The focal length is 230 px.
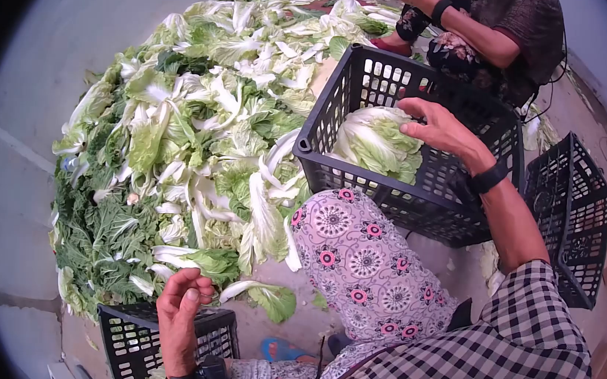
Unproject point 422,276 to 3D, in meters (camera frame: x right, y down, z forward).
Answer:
(0.163, 0.120, 0.267)

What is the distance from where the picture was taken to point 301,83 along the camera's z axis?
0.788 m

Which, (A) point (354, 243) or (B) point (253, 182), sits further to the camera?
(B) point (253, 182)

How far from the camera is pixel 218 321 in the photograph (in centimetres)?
49.8

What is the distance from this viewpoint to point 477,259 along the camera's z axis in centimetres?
52.8

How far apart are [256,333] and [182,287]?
1.406 ft

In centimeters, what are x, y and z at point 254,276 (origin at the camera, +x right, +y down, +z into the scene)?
(-14.6, 25.3, 62.1)

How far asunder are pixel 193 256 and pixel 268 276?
0.743ft

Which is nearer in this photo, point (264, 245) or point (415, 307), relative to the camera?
point (415, 307)

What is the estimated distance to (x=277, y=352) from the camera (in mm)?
515

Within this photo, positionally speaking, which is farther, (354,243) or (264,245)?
(264,245)

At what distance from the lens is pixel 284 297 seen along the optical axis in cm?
59.3

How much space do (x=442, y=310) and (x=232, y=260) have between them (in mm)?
550

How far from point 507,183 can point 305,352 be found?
24.84 inches

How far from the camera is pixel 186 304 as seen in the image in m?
0.228

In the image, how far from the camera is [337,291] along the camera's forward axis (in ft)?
0.927

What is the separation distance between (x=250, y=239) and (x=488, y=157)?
598 mm

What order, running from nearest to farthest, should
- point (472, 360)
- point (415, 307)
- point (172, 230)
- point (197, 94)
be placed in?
1. point (472, 360)
2. point (415, 307)
3. point (172, 230)
4. point (197, 94)

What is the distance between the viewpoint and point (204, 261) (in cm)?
56.1

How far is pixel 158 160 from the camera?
57.8 centimetres

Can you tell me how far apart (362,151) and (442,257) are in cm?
39.3

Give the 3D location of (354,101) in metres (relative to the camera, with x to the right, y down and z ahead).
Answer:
(0.150, -0.267, 0.639)

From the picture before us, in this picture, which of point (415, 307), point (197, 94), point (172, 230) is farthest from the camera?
point (197, 94)
